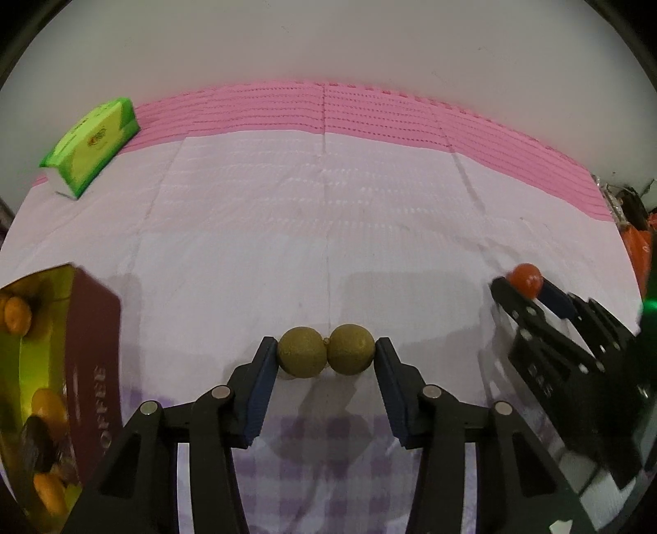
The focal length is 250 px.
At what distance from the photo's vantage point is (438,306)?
16.0cm

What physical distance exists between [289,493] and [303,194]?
205 mm

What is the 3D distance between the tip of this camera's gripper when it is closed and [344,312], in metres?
0.029

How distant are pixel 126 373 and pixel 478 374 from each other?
0.235 m

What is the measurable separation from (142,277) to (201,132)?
0.178 meters

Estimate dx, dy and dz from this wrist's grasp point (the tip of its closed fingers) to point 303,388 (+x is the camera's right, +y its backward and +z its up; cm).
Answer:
(-1.3, 0.0, -2.6)

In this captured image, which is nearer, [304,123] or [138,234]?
[138,234]

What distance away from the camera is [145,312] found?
0.138 meters

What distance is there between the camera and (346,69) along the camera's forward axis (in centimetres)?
26.7

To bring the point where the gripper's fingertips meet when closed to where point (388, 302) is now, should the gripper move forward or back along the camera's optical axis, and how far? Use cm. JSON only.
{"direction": "forward", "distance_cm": 2.8}

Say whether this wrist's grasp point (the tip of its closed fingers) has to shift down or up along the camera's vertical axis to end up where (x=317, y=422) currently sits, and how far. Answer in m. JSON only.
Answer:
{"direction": "down", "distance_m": 0.043}

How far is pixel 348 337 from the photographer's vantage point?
0.366 ft

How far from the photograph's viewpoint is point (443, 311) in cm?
15.9

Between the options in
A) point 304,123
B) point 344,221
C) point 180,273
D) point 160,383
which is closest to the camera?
point 160,383

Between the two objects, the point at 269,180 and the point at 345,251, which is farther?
the point at 269,180

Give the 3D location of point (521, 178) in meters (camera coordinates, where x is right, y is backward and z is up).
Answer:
(0.267, -0.250, 0.138)

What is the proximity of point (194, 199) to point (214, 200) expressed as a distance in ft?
0.064

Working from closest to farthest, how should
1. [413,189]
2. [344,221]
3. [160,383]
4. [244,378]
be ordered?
[244,378], [160,383], [344,221], [413,189]

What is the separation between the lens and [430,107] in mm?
287

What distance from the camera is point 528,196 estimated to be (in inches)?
9.24

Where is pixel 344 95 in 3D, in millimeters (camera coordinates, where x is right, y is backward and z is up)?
(23, -272, 244)

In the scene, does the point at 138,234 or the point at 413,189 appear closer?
the point at 138,234

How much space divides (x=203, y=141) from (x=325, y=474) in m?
0.304

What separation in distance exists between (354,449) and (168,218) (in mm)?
209

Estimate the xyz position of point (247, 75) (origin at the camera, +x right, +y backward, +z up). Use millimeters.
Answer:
(-116, -267, 298)

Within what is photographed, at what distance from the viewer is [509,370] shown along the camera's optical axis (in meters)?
0.142

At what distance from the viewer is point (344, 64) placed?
0.850 ft
